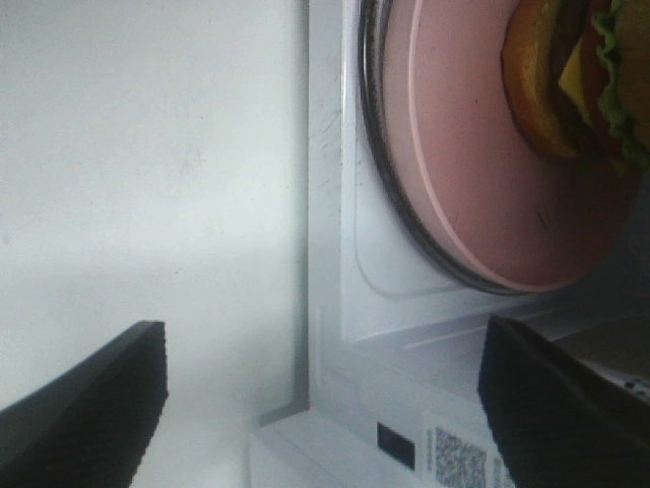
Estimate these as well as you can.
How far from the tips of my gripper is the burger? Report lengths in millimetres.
216 millimetres
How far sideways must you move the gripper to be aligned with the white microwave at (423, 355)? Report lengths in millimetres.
Right by 44 millimetres
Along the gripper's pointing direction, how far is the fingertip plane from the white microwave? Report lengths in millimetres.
84 millimetres
